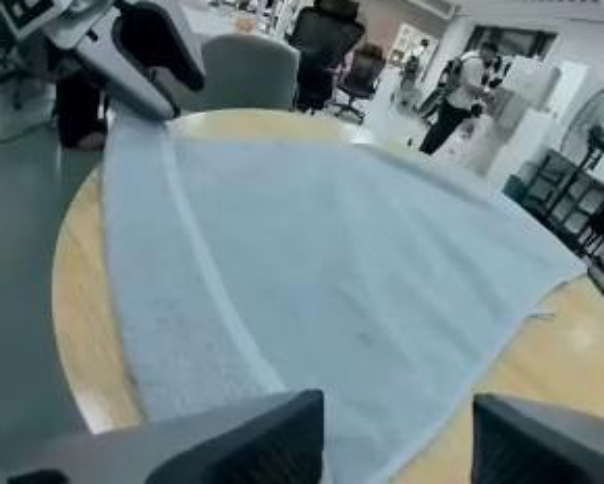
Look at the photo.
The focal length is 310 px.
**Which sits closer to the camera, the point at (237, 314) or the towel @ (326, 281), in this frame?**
the point at (237, 314)

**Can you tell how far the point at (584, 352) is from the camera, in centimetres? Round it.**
21 centimetres

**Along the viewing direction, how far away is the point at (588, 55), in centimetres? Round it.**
220 centimetres

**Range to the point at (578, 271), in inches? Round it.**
13 inches

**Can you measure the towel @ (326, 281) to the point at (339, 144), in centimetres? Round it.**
27 centimetres

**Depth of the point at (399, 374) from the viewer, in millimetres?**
160 millimetres

